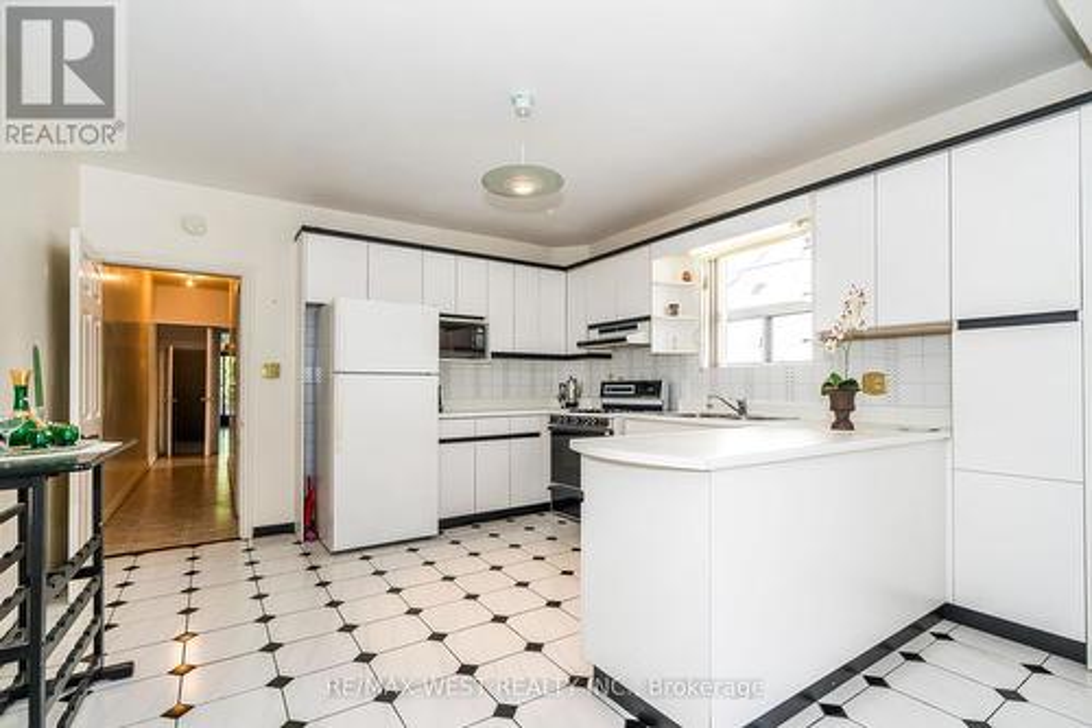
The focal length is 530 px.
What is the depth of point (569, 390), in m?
5.480
